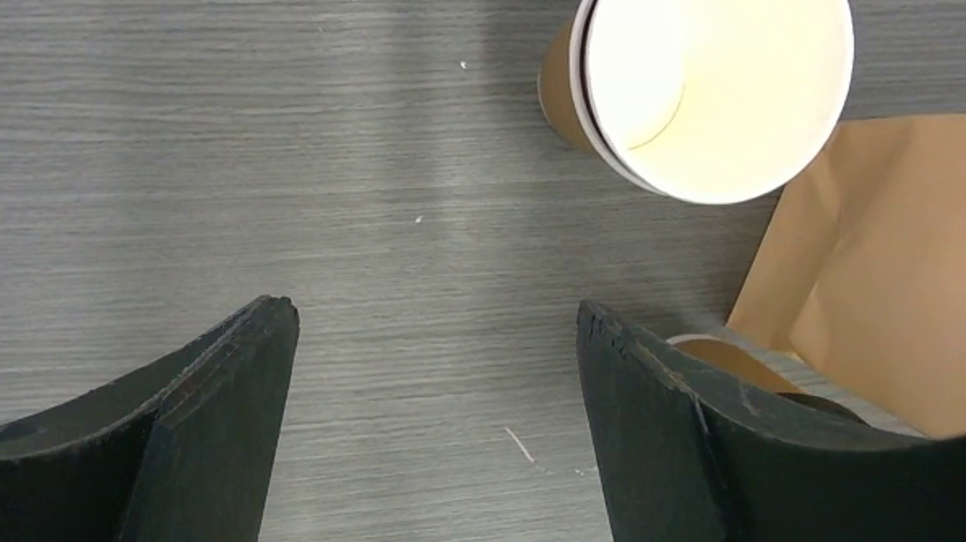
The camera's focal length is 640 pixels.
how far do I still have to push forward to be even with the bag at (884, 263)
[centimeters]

6.5 cm.

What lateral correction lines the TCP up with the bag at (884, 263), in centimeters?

Right 17.4 cm.

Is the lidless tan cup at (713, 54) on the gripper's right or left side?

Right.

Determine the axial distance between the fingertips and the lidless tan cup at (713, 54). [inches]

5.2 in.

